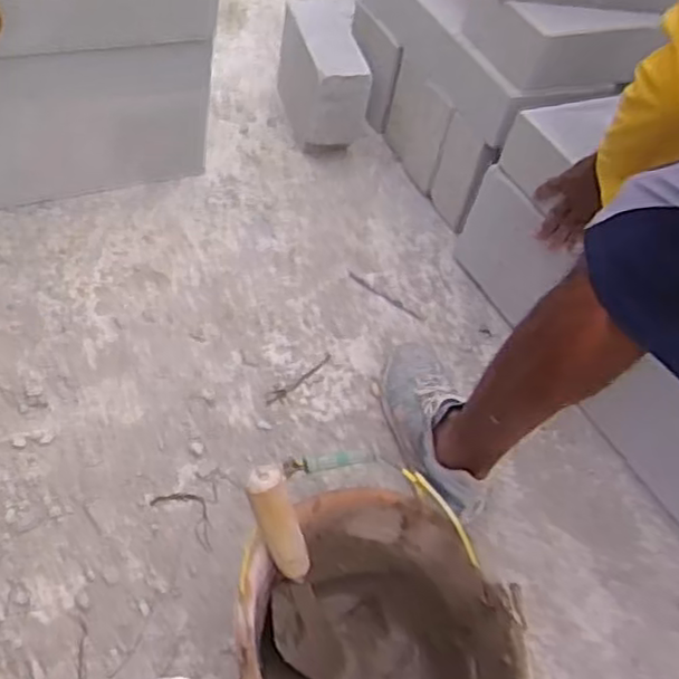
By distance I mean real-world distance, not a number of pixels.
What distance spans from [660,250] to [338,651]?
0.545 m

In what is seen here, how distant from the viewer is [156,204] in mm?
1334

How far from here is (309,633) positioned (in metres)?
0.841

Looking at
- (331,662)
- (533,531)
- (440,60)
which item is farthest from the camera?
(440,60)

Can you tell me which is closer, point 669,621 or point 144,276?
point 669,621

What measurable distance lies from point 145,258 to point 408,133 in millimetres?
595

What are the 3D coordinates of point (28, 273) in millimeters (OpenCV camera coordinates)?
(-508, -109, 1189)

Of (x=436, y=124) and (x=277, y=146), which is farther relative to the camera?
(x=277, y=146)

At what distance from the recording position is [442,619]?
853 millimetres

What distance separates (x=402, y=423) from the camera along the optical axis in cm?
108.8

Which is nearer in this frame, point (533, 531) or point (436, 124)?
point (533, 531)

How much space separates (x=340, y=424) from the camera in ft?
3.636

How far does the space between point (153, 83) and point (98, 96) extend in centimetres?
9.2

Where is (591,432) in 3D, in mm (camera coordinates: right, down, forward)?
(359, 130, 1161)

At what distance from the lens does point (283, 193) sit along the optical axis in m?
1.455

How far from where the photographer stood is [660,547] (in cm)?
107.4

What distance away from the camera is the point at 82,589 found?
892mm

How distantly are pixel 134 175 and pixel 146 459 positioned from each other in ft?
1.876

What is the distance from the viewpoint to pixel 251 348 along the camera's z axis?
1172mm

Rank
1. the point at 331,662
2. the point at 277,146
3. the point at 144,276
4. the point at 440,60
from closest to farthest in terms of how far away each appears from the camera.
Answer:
the point at 331,662
the point at 144,276
the point at 440,60
the point at 277,146

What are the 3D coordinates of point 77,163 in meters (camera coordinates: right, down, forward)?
(-0.457, -0.307, 1.263)

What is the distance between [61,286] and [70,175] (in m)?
0.222

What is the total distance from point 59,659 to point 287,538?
32.8 cm
